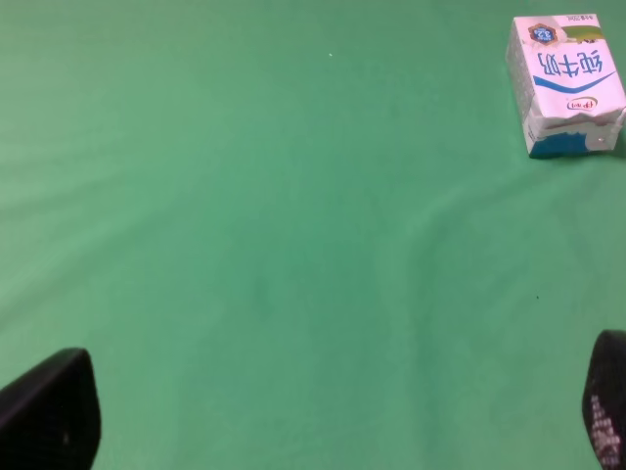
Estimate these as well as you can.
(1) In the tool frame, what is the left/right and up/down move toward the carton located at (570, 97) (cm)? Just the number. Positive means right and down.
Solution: 17.0, -0.5
